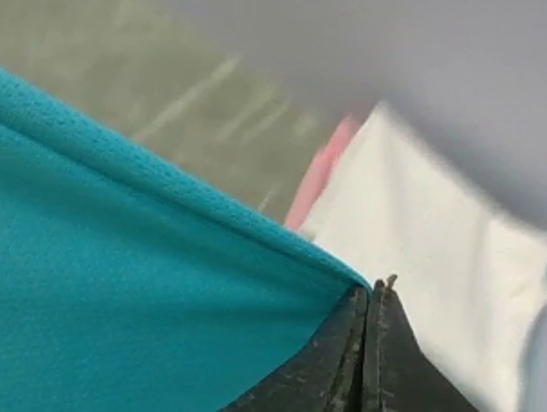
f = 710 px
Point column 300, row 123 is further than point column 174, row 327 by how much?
The gap is 55.8 cm.

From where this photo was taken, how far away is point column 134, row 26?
About 68.2 cm.

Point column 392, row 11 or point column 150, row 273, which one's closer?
Point column 150, row 273, it seems.

